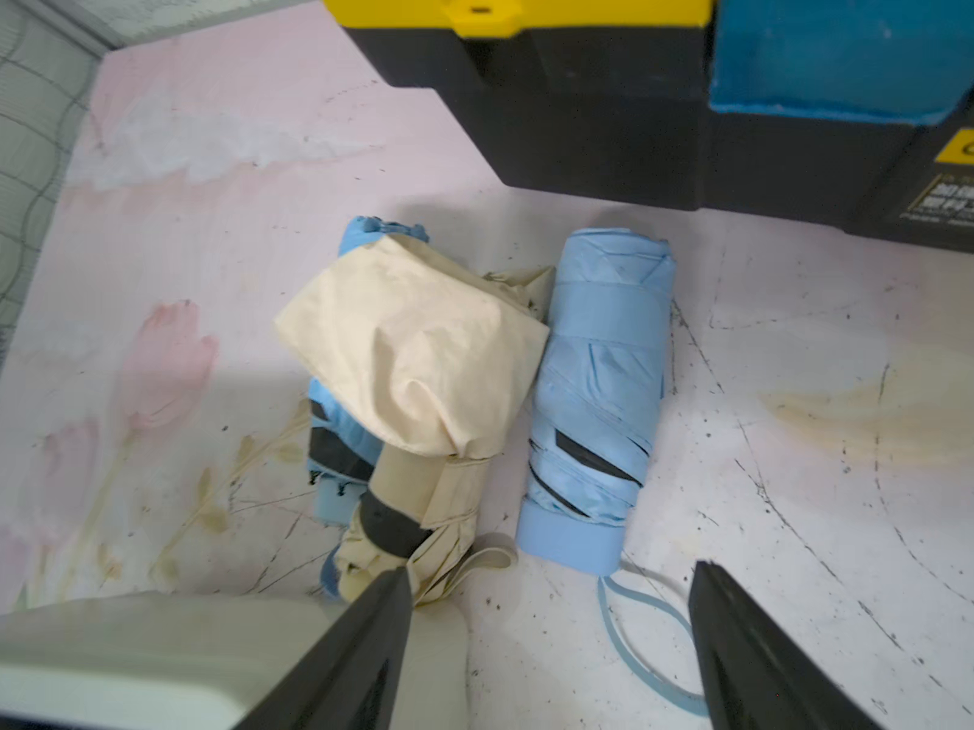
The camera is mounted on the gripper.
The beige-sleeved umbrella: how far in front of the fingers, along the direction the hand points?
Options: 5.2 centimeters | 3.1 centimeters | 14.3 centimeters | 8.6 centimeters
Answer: 8.6 centimeters
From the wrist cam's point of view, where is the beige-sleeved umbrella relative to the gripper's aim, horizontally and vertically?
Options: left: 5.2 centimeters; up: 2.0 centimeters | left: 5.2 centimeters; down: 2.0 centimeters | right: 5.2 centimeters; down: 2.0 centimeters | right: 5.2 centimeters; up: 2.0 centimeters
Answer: left: 5.2 centimeters; up: 2.0 centimeters
